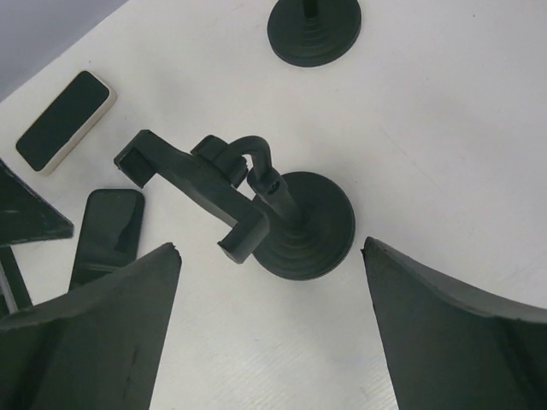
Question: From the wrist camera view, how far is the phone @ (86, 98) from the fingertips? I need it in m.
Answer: 0.423 meters

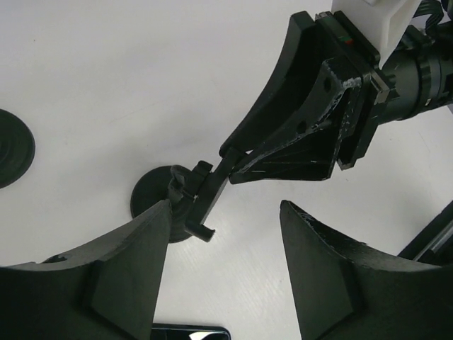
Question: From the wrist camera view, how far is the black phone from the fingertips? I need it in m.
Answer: 0.303 meters

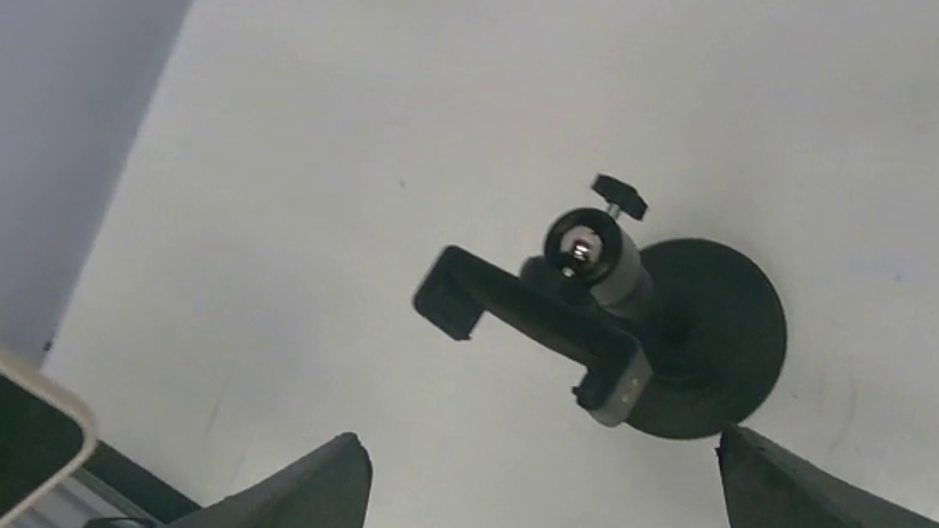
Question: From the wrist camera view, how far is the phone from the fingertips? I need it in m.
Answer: 0.173 meters

